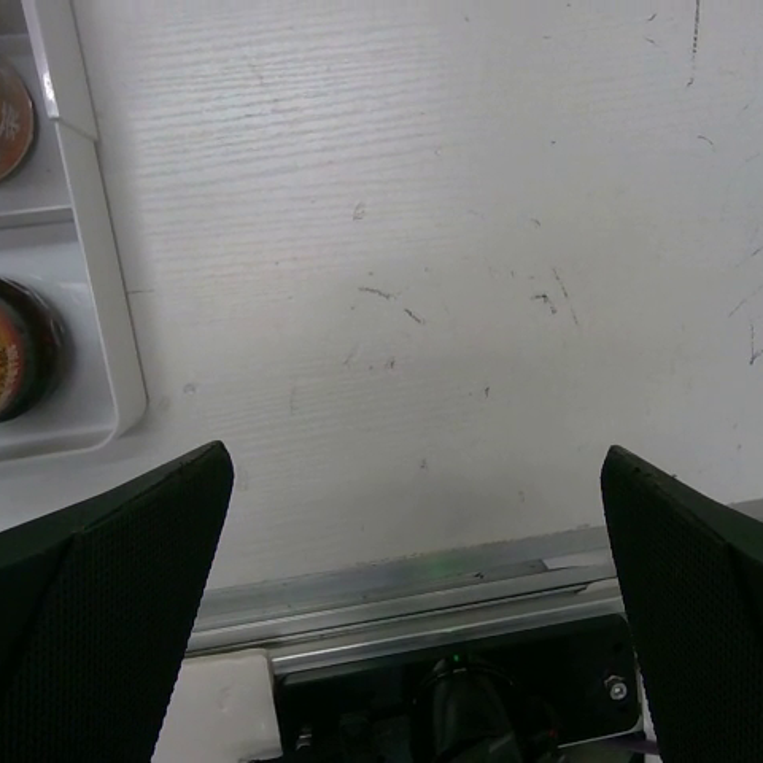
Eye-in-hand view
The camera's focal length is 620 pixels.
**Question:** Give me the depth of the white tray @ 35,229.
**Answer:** About 28.3 cm.

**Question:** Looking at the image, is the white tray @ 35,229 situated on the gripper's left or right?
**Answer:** Left.

